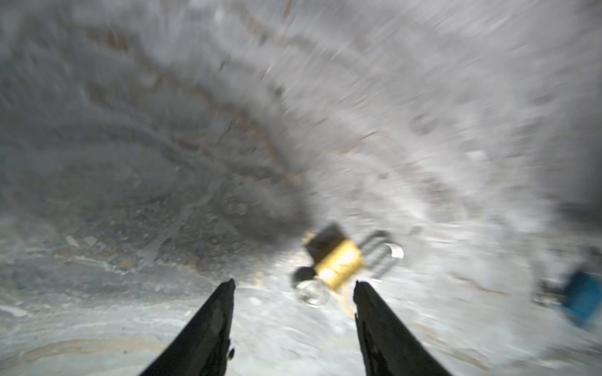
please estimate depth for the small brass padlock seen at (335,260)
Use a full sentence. Along the camera's viewing axis, the small brass padlock seen at (335,260) is 12.2 cm out.
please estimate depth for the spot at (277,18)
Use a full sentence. Along the camera's viewing axis, the spot at (277,18) is 10.0 cm out.
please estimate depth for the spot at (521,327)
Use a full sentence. Along the camera's viewing axis, the spot at (521,327) is 19.5 cm out.
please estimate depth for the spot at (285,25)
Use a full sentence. Along the camera's viewing axis, the spot at (285,25) is 10.1 cm out.
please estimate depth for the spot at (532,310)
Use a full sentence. Along the camera's viewing axis, the spot at (532,310) is 19.5 cm out.
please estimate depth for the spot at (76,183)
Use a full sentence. Along the camera's viewing axis, the spot at (76,183) is 9.2 cm out.
